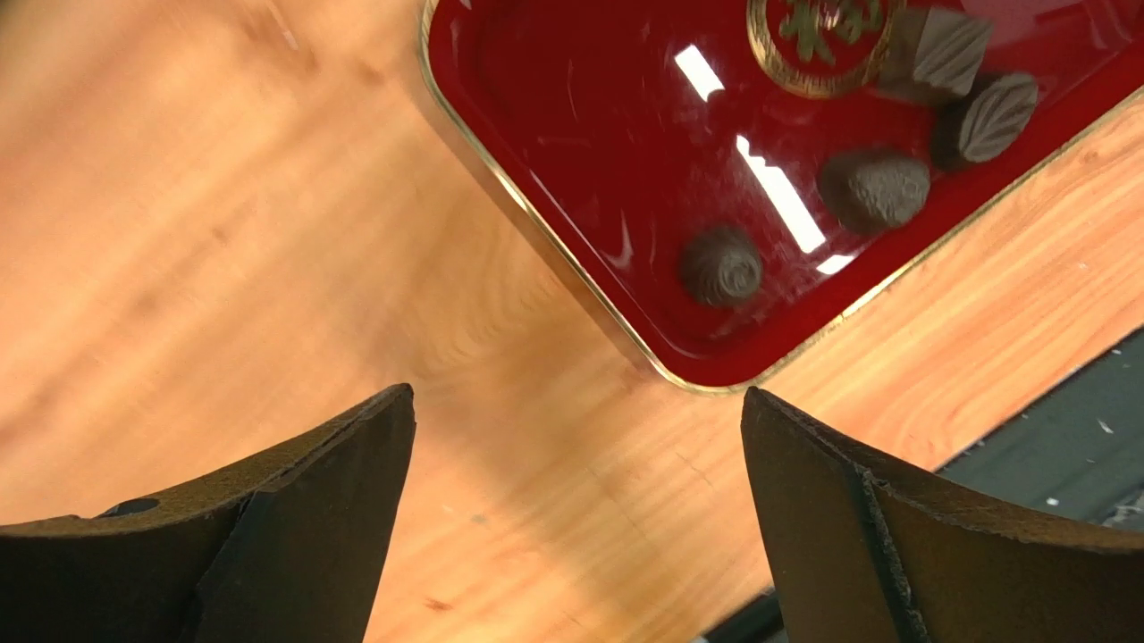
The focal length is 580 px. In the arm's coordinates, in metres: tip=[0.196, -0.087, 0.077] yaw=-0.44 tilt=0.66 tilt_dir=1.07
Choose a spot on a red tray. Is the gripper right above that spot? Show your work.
Red tray: pixel (637, 132)
Spot straight below the gripper: (569, 336)
Offset right in the image ~ 0.023 m
Offset up in the image ~ 0.074 m
Image right, in the arm's axes = (cos(yaw), sin(yaw)) = (cos(-0.44), sin(-0.44)) = (0.905, -0.426)
Image up, in the arm's axes = (-sin(yaw), cos(yaw)) = (0.426, 0.905)
Move = offset right * image right + offset up * image up = 0.023 * (0.905, -0.426) + 0.074 * (0.426, 0.905) = (0.052, 0.057) m
New position = tip + move = (0.196, -0.087) + (0.052, 0.057) = (0.248, -0.030) m
Distance to move = sqrt(0.052**2 + 0.057**2) = 0.077 m
Lined up (within 0.02 m)? 0.077 >= 0.02, so no
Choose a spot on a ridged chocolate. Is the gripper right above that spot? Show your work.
Ridged chocolate: pixel (983, 121)
Spot straight below the gripper: (569, 336)
Offset right in the image ~ 0.136 m
Offset up in the image ~ 0.078 m
Image right, in the arm's axes = (cos(yaw), sin(yaw)) = (cos(-0.44), sin(-0.44)) = (0.905, -0.426)
Image up, in the arm's axes = (-sin(yaw), cos(yaw)) = (0.426, 0.905)
Move = offset right * image right + offset up * image up = 0.136 * (0.905, -0.426) + 0.078 * (0.426, 0.905) = (0.156, 0.013) m
New position = tip + move = (0.196, -0.087) + (0.156, 0.013) = (0.352, -0.074) m
Distance to move = sqrt(0.156**2 + 0.013**2) = 0.157 m
Lined up (within 0.02 m)? 0.157 >= 0.02, so no
